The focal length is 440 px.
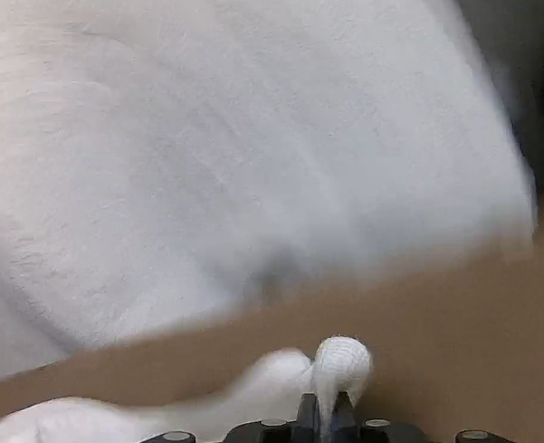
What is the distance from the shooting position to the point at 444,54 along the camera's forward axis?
0.30 meters

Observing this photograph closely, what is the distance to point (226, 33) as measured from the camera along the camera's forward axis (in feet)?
1.04

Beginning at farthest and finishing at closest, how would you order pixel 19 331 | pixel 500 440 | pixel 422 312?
pixel 19 331, pixel 422 312, pixel 500 440

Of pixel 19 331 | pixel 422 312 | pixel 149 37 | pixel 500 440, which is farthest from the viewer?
pixel 19 331

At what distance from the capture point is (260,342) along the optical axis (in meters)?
0.20

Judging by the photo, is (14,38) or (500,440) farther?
(14,38)

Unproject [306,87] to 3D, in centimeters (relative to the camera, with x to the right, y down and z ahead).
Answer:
(2.5, -10.4, 32.6)

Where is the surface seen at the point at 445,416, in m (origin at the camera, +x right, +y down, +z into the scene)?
(0.055, 0.061, 0.120)

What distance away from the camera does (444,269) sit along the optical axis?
0.548 feet

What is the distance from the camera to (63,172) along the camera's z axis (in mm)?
364

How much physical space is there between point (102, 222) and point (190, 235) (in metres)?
0.08

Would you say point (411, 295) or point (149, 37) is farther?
point (149, 37)

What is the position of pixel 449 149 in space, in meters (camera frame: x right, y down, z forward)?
(0.140, -0.062, 0.327)

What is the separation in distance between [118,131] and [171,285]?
147 mm

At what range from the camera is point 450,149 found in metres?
0.33

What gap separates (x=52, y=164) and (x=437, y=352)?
13.99 inches

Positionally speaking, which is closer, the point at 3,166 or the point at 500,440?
the point at 500,440

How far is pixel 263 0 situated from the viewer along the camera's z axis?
0.30 meters

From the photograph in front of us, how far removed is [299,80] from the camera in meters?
0.32

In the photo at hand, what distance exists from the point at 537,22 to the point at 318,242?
38.3cm

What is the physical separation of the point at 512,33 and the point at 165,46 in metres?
0.38

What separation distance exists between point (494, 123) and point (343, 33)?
143mm

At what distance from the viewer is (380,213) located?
346 mm
